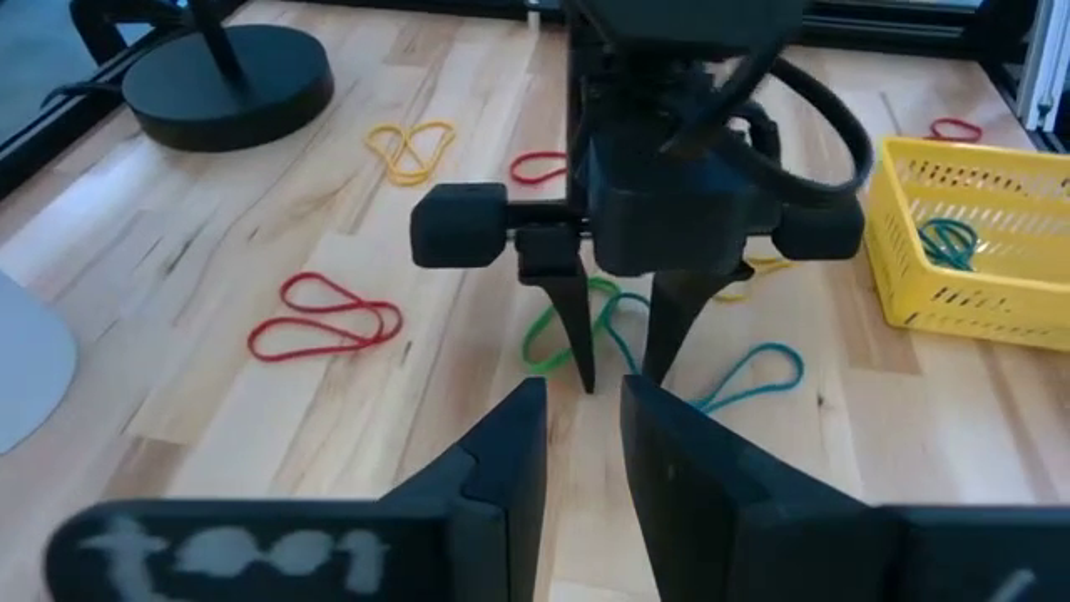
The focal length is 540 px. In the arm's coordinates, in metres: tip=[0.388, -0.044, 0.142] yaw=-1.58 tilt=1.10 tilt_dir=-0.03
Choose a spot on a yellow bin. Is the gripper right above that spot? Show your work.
Yellow bin: at (987, 251)
Where the gripper would land: below the picture
Error right in the picture ≈ 0.278 m
Error up in the picture ≈ 0.196 m
Picture right, in the arm's axes = (cos(yaw), sin(yaw)) = (cos(-1.58), sin(-1.58)) = (-0.009, -1.000)
Picture up, in the arm's axes = (-sin(yaw), cos(yaw)) = (1.000, -0.009)
Move = error right × picture right + error up × picture up = 0.278 × (-0.009, -1.000) + 0.196 × (1.000, -0.009) = (0.193, -0.280) m
New position = tip + move = (0.388, -0.044) + (0.193, -0.280) = (0.581, -0.324) m
Distance to move = √(0.193² + (-0.280)²) = 0.340 m
Lined up (within 0.02 m)? 0.340 ≥ 0.02, so no
